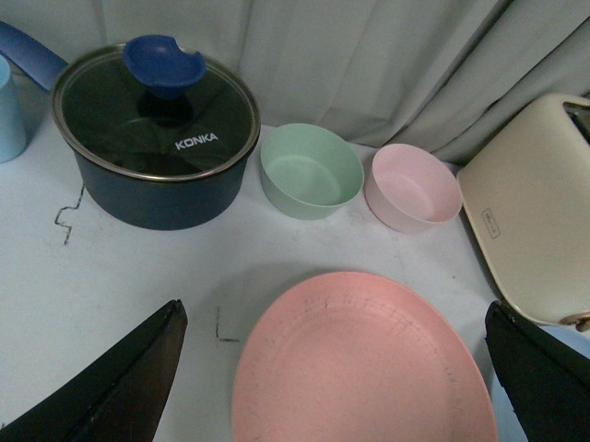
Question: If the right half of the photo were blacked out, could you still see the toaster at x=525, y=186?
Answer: no

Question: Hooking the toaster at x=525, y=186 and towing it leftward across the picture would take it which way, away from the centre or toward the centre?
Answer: toward the centre

